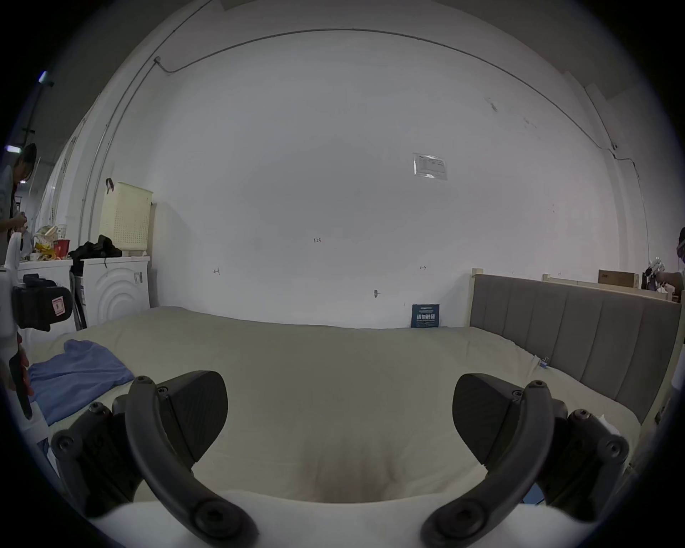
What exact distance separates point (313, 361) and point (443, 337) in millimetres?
611

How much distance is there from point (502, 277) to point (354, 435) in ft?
3.072

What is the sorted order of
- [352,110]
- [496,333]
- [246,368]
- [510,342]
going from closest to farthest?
[246,368] < [510,342] < [496,333] < [352,110]

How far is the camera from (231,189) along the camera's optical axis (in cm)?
107.4

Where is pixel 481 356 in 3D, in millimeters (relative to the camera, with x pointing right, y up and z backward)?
(520, -307, -605)

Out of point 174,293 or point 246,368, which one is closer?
point 246,368

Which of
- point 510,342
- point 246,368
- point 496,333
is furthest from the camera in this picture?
point 496,333

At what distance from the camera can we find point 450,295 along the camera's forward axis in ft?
3.619

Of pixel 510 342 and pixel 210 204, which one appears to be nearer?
pixel 510 342

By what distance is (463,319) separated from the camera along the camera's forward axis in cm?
110.5

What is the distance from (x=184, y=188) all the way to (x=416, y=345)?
1731 mm

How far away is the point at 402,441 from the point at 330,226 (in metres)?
1.002

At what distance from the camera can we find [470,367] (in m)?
0.546

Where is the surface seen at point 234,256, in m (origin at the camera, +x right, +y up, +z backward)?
(-0.647, 0.108, -1.100)

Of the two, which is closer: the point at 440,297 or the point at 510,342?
the point at 510,342

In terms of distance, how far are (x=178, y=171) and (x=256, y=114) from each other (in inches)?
28.10

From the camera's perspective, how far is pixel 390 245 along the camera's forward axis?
3.577ft

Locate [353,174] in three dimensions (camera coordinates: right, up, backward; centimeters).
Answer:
(6.2, 57.1, -106.5)

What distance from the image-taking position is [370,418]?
374mm

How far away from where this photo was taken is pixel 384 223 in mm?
1083

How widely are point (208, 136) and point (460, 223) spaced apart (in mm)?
1844

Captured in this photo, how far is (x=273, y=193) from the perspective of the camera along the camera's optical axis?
107.6 cm

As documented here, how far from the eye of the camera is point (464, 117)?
100.3cm
